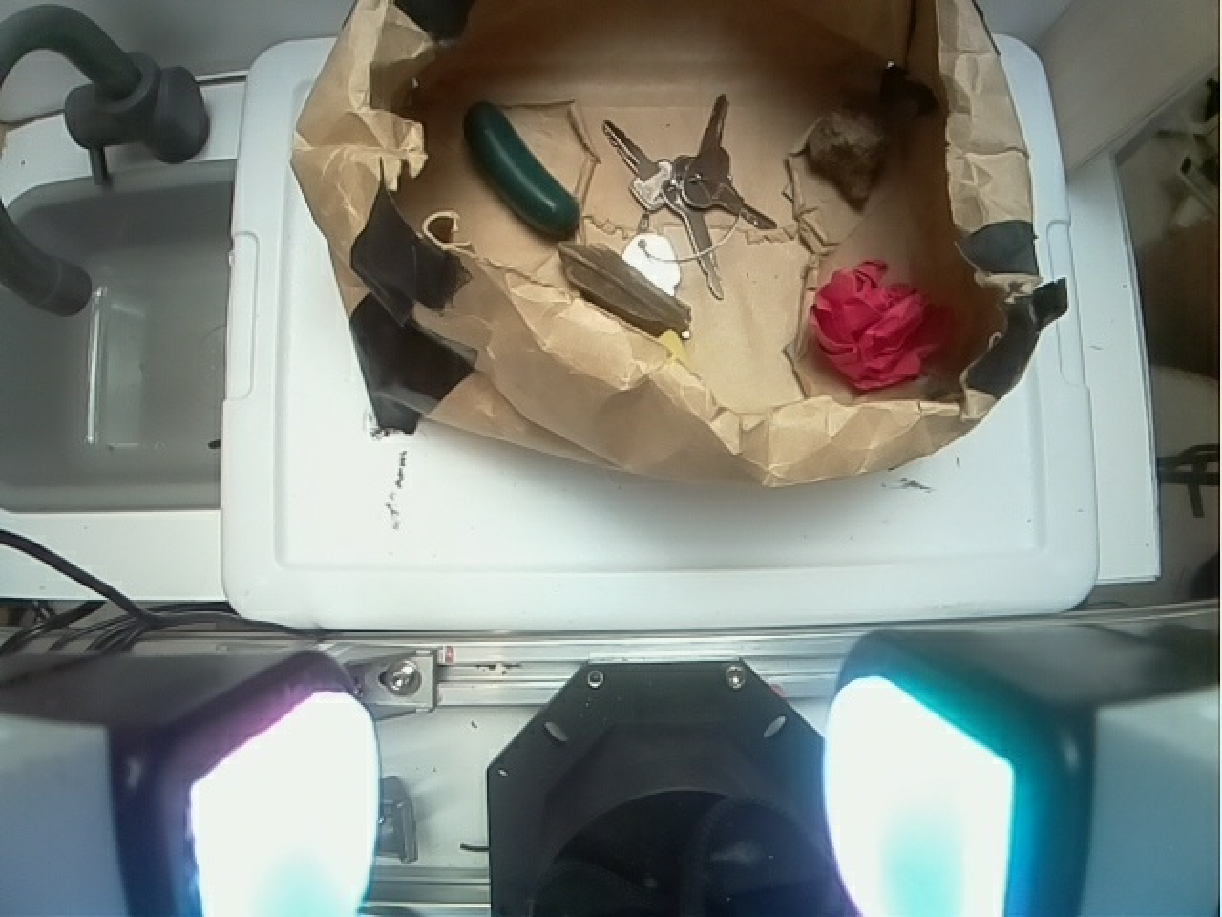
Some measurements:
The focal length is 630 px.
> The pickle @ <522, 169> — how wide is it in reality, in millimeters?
about 23 millimeters
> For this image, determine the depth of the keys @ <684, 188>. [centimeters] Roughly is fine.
about 30 centimeters
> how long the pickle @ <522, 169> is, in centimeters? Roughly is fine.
about 8 centimeters
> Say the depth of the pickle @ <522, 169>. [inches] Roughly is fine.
about 11 inches
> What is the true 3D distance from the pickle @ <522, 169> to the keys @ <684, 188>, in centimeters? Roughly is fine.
about 8 centimeters
